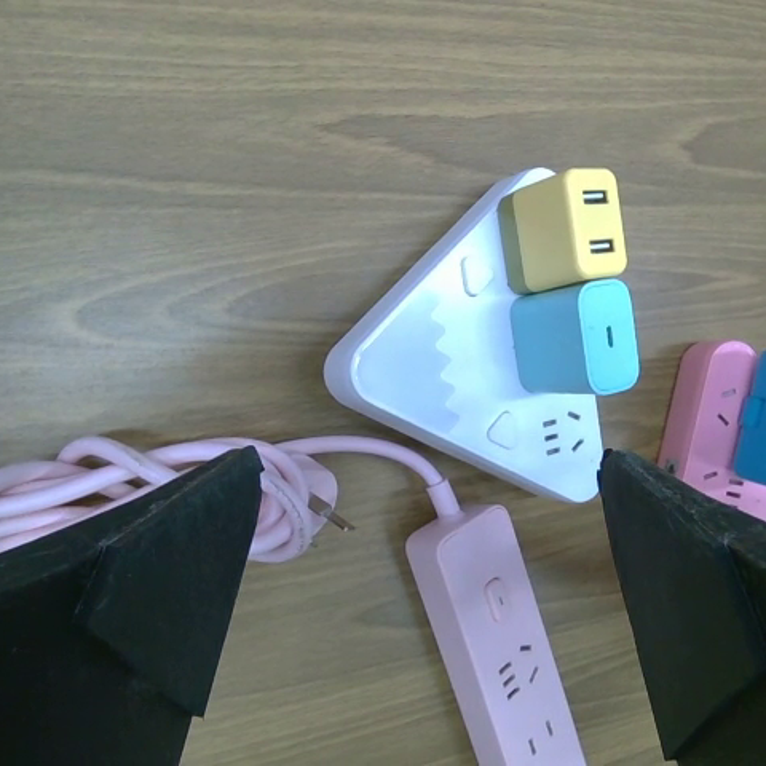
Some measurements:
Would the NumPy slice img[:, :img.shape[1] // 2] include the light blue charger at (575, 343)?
No
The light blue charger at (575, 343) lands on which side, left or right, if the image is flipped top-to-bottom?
Right
